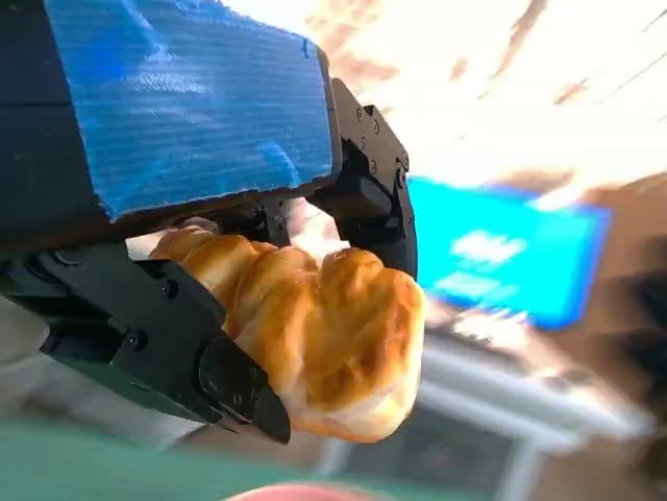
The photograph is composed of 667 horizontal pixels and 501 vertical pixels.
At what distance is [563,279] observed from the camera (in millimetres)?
1152

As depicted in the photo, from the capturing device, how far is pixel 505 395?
1.007 meters

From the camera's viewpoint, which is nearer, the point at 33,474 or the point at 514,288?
the point at 33,474

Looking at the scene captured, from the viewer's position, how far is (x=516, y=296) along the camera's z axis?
3.869 ft

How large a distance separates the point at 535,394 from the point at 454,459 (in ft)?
1.231

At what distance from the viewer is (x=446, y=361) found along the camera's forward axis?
102.1 cm

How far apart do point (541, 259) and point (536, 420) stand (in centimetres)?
44.4

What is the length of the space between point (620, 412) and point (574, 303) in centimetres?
29.2

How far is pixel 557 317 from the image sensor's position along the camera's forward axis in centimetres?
114.1

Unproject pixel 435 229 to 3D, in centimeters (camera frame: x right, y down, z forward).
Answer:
(31.8, -7.4, 126.5)

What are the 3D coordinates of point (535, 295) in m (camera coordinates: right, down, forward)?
(0.582, 0.122, 1.165)

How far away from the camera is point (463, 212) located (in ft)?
4.098

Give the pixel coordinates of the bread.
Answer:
(335, 346)

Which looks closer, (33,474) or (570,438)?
(33,474)

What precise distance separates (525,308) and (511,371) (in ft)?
0.717

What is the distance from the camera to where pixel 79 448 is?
35.4 centimetres

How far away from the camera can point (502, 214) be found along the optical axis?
122.1 centimetres
